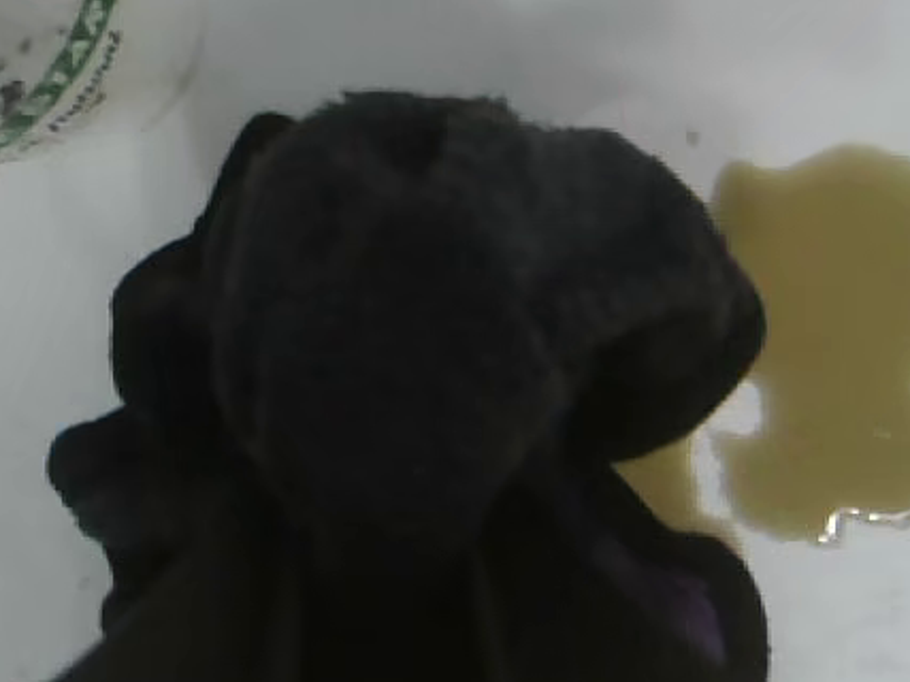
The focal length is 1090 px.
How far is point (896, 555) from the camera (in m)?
0.180
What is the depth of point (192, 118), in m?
0.209
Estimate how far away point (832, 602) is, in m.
0.183
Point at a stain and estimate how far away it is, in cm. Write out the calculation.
Position in the image: (859, 250)
Opposite edges: (841, 148), (852, 514)
Size in pixels = √((852 - 841)² + (514 - 148)²) = 366 px
True size ≈ 6.0 cm
Distance from the camera = focal length × true size / size in pixels = 1090 × 6.0 / 366 = 17.9 cm
